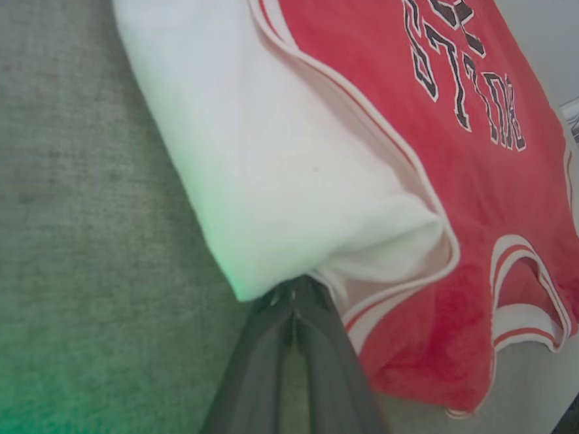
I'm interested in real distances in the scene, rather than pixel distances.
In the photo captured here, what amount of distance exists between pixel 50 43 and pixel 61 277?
2.17 inches

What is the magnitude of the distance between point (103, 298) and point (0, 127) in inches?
1.67

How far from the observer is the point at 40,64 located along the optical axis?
72 mm

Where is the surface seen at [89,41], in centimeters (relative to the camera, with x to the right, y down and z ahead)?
(-5.0, -4.4, 7.9)

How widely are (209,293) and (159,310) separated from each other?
12 mm

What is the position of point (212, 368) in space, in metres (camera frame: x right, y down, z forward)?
(-0.019, 0.038, 0.081)

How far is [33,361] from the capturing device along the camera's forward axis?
0.063 m

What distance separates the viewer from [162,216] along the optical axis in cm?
8.1

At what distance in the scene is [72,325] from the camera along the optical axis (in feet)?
0.221

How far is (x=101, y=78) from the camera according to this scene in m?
0.079

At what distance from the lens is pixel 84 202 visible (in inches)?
2.83

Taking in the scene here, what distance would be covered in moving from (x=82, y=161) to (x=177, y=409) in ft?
0.203

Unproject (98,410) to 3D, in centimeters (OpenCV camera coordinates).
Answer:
(-4.0, 4.1, 6.8)

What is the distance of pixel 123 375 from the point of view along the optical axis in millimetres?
71

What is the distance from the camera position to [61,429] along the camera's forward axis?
0.064 metres

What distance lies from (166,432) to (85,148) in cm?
6.8

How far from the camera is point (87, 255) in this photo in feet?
0.232

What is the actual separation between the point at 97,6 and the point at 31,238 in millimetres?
62
